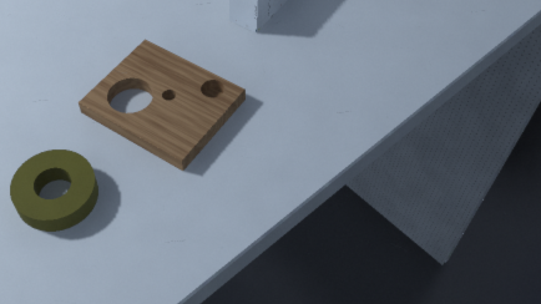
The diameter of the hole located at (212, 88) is 2.2 centimetres.
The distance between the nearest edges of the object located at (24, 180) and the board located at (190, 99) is 4.5 centimetres.
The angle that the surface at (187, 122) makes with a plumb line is 90°.
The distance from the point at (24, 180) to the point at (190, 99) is 16.6 centimetres.
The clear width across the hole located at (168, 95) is 1.3 centimetres.
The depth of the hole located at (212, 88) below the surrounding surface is 1.3 centimetres.
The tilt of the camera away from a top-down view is 36°.
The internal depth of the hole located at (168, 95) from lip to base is 1.2 centimetres.
